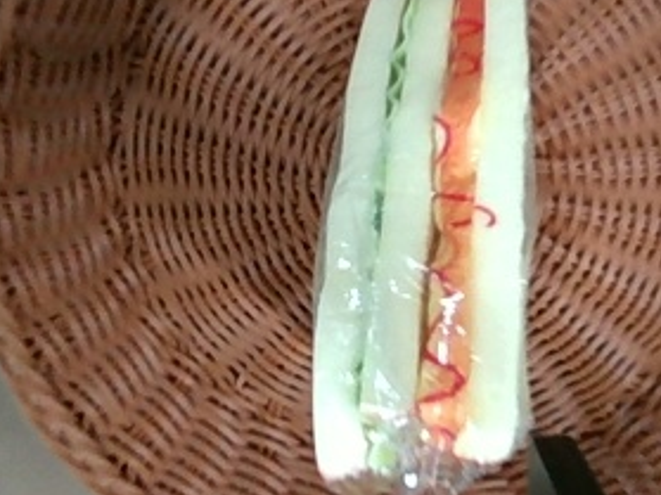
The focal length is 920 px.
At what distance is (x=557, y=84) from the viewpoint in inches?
11.24

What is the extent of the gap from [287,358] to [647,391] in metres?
0.127

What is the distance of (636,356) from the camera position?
315mm

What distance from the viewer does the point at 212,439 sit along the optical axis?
13.29 inches

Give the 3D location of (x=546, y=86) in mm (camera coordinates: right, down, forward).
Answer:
(69, -51, 285)

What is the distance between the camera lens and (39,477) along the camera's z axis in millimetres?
389

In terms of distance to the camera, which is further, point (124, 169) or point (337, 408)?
point (124, 169)

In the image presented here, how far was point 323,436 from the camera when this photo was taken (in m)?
0.218

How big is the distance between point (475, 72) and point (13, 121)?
0.146m

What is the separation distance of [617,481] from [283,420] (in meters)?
0.119

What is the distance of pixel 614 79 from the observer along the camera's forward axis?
0.928ft

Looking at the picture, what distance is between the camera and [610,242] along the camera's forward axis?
29.9cm

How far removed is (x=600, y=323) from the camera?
31.1 cm

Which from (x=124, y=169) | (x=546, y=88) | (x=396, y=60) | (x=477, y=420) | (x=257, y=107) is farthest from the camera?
(x=124, y=169)

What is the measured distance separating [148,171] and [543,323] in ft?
0.481

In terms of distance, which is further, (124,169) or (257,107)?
(124,169)

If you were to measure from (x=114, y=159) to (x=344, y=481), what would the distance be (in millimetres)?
159

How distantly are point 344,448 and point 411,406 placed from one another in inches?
0.71

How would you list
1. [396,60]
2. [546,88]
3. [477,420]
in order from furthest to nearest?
[546,88] → [396,60] → [477,420]

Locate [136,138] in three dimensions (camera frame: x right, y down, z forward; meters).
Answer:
(-0.067, -0.038, 0.321)

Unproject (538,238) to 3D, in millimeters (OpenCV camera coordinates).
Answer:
(69, -3, 303)

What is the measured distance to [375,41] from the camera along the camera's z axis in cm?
26.0

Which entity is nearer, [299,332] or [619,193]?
[619,193]
